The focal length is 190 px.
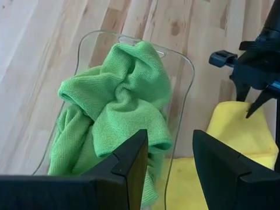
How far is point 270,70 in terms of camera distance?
24.5cm

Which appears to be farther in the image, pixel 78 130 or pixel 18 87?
pixel 18 87

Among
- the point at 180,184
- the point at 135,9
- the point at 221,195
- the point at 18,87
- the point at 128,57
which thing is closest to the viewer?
the point at 221,195

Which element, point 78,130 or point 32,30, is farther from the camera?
point 32,30

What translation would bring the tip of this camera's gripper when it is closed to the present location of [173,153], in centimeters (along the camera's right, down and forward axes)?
(4.4, 7.1, 23.8)

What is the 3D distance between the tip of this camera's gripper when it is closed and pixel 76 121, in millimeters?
173

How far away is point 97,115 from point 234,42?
1.152 ft

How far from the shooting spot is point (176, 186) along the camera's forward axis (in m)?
0.323

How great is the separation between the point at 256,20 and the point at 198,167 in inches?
19.29

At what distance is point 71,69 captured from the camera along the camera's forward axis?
372mm

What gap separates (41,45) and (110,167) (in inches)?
15.23

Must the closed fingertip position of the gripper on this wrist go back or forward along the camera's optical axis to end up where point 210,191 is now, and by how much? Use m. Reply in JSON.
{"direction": "back", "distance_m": 0.029}

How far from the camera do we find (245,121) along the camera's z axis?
339 mm

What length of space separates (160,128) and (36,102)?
0.779ft

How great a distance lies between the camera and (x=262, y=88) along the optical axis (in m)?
0.271

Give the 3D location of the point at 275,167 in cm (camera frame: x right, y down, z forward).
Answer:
(26.7, 12.2, 34.6)

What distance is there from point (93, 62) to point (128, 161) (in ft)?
1.109

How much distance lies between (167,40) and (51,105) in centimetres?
26.5

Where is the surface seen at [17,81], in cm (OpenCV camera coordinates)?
(-22.1, -4.2, 35.8)

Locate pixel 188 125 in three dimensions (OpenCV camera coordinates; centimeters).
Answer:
(9.5, 4.0, 36.1)

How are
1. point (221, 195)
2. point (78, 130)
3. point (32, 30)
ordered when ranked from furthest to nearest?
point (32, 30)
point (78, 130)
point (221, 195)

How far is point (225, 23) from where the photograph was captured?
16.79 inches

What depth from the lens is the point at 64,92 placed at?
0.252 metres

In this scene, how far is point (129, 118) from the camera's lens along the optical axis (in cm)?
24.7

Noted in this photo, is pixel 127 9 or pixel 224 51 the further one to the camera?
pixel 127 9

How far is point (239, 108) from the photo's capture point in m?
0.338

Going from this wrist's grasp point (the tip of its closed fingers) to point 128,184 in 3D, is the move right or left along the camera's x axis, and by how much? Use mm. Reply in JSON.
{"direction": "left", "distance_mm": 23}
